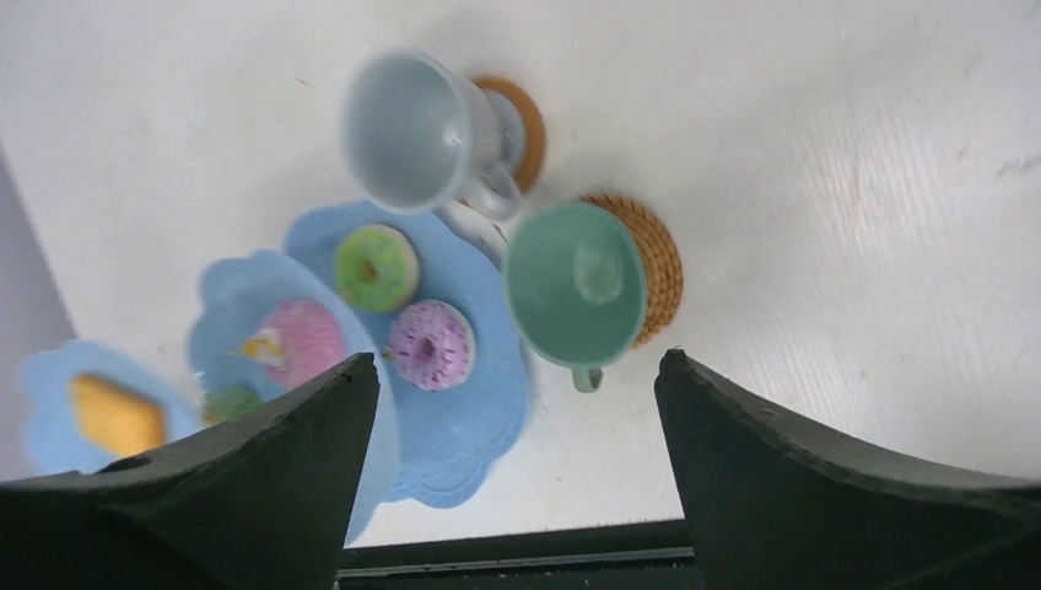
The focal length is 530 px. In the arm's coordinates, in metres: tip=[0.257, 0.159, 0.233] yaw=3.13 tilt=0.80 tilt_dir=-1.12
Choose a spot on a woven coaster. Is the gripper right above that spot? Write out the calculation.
Woven coaster: at (659, 255)
Spot straight below the gripper: (642, 284)
Gap right in the picture ~ 0.000 m
Gap up in the picture ~ 0.012 m
Picture right, in the arm's axes = (cos(yaw), sin(yaw)) = (cos(3.13), sin(3.13)) = (-1.000, 0.012)
Picture up, in the arm's axes = (-sin(yaw), cos(yaw)) = (-0.012, -1.000)
Move = gap right * picture right + gap up * picture up = 0.000 * (-1.000, 0.012) + 0.012 * (-0.012, -1.000) = (0.000, -0.012) m
Goal = tip + move = (0.257, 0.159) + (0.000, -0.012) = (0.257, 0.147) m
Length of the move = sqrt(0.000**2 + (-0.012)**2) = 0.012 m
Lined up (within 0.02 m)? 0.012 < 0.02, so yes
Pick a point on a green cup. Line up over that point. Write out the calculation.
Green cup: at (572, 267)
Spot straight below the gripper: (642, 284)
Gap right in the picture ~ -0.055 m
Gap up in the picture ~ 0.002 m
Picture right, in the arm's axes = (cos(yaw), sin(yaw)) = (cos(3.13), sin(3.13)) = (-1.000, 0.012)
Picture up, in the arm's axes = (-sin(yaw), cos(yaw)) = (-0.012, -1.000)
Move = gap right * picture right + gap up * picture up = -0.055 * (-1.000, 0.012) + 0.002 * (-0.012, -1.000) = (0.055, -0.003) m
Goal = tip + move = (0.257, 0.159) + (0.055, -0.003) = (0.312, 0.156) m
Length of the move = sqrt(0.055**2 + (-0.003)**2) = 0.055 m
Lined up before the move (within 0.02 m)? 0.055 >= 0.02, so no
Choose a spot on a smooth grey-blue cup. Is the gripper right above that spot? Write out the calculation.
Smooth grey-blue cup: at (431, 132)
Spot straight below the gripper: (642, 284)
Gap right in the picture ~ -0.130 m
Gap up in the picture ~ 0.087 m
Picture right, in the arm's axes = (cos(yaw), sin(yaw)) = (cos(3.13), sin(3.13)) = (-1.000, 0.012)
Picture up, in the arm's axes = (-sin(yaw), cos(yaw)) = (-0.012, -1.000)
Move = gap right * picture right + gap up * picture up = -0.130 * (-1.000, 0.012) + 0.087 * (-0.012, -1.000) = (0.129, -0.089) m
Goal = tip + move = (0.257, 0.159) + (0.129, -0.089) = (0.386, 0.070) m
Length of the move = sqrt(0.129**2 + (-0.089)**2) = 0.157 m
Lined up (within 0.02 m)? 0.157 >= 0.02, so no
